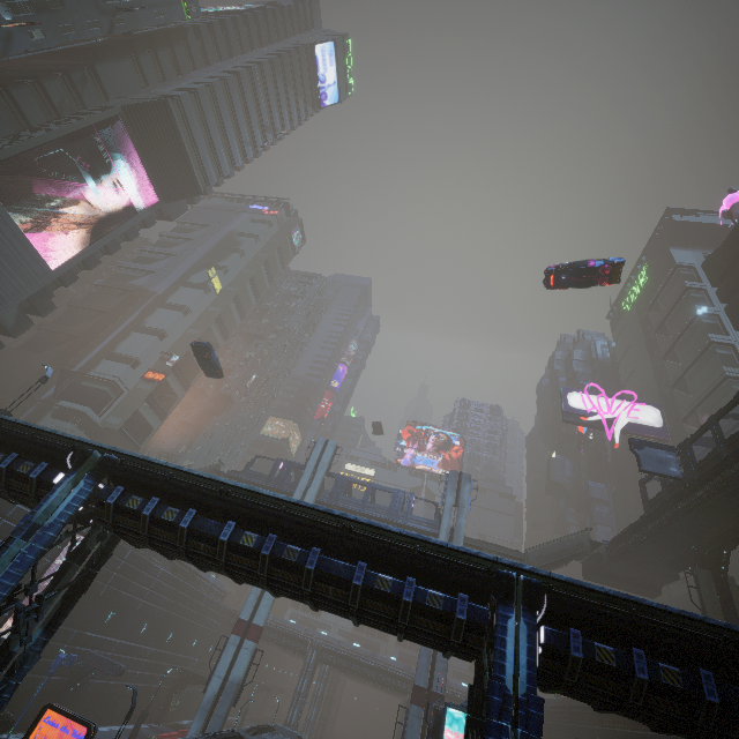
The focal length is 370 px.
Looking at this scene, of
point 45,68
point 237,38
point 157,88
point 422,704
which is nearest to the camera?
point 422,704

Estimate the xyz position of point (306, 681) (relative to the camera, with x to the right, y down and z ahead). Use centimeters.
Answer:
(-798, 3962, 4688)

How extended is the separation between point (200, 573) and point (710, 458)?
164 ft

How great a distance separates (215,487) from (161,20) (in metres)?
51.8

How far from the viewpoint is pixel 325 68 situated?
62.9 meters

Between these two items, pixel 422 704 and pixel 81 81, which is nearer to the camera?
pixel 422 704

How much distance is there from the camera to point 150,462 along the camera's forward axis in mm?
11977

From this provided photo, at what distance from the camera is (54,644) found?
1049 inches

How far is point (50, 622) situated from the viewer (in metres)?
11.6

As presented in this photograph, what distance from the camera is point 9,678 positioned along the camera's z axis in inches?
417

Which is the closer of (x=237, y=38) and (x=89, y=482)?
(x=89, y=482)

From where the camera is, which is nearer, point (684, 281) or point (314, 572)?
point (314, 572)

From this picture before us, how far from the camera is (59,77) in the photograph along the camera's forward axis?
32969mm

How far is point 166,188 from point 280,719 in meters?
98.9

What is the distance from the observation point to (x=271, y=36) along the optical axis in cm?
5950

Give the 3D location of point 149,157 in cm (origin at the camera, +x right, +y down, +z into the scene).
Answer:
(-2301, -2217, 3866)

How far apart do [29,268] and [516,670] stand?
4123cm

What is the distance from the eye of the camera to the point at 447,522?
1315 inches

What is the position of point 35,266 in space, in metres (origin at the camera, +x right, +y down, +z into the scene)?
(-27.86, -8.61, 30.80)

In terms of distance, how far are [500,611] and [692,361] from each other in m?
57.7

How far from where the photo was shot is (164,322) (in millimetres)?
57594

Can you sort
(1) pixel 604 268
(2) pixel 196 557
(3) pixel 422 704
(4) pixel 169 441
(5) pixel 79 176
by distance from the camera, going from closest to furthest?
(2) pixel 196 557
(1) pixel 604 268
(3) pixel 422 704
(5) pixel 79 176
(4) pixel 169 441

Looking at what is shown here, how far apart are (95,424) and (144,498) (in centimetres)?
4605
